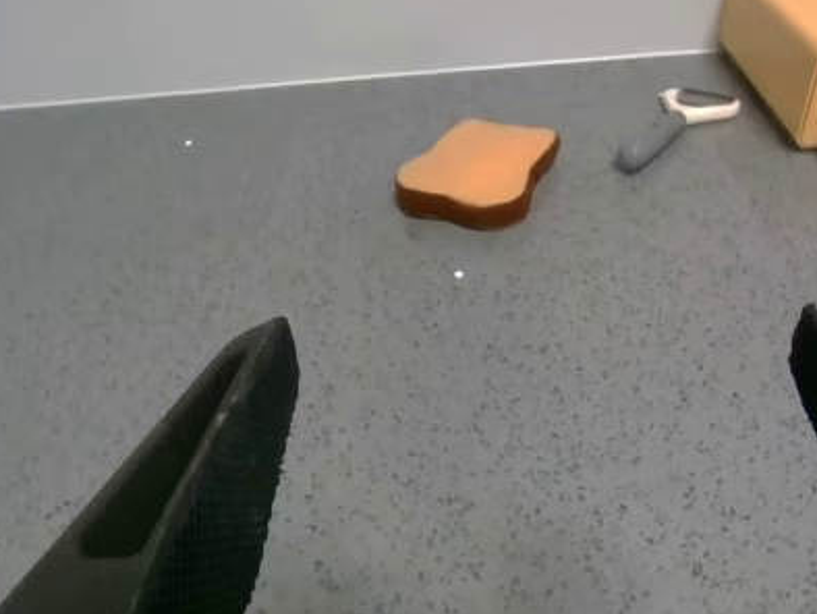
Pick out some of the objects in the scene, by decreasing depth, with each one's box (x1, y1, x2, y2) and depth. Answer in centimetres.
grey peeler: [614, 87, 740, 174]; 54.0 cm
toy bread slice: [396, 118, 560, 230]; 46.5 cm

